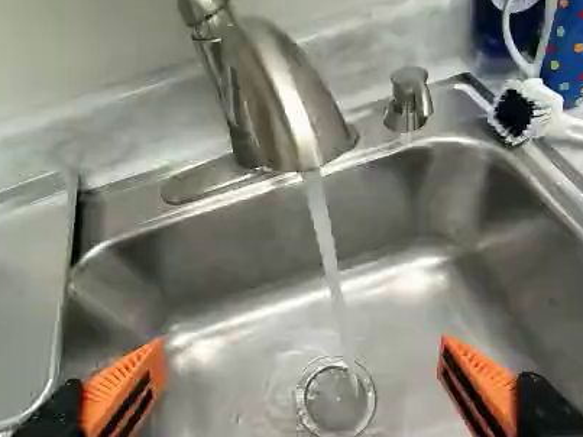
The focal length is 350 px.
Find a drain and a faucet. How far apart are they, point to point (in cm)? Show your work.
Drain: pixel (334, 407), depth ≈ 47.7 cm
Faucet: pixel (287, 125), depth ≈ 17.8 cm
Gap across the image ≈ 27.5 cm
Depth gap = 47.7 − 17.8 = 29.9 cm
Total distance = √(gap across the image² + depth gap²) = √(27.5² + 29.9²) = 40.6 cm
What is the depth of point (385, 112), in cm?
45.4
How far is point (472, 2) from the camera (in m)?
0.42
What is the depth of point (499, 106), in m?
0.38
